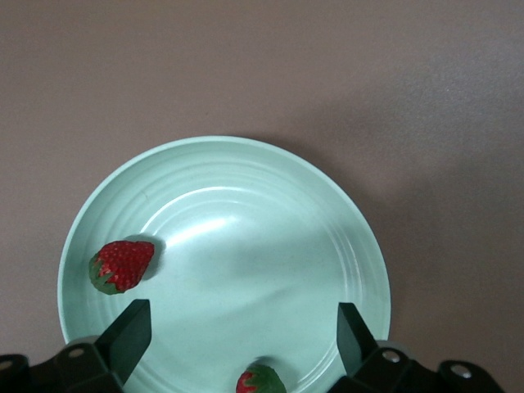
1. What is the depth gap between the gripper fingertips and the mint-green plate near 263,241, along the approach direction only?
A: 4.1 centimeters B: 2.3 centimeters
A
2. Is the red strawberry near 117,268 positioned to the left or right of the gripper in this frame?
A: left B: right
A
3. How far past the fingertips, in the pointing direction, is the red strawberry near 117,268?
A: 4.8 centimeters B: 2.2 centimeters
B
4. In the end effector's frame, what's the up/down move from the current aim to the red strawberry near 117,268?
A: down by 2.0 centimeters B: up by 2.0 centimeters
B
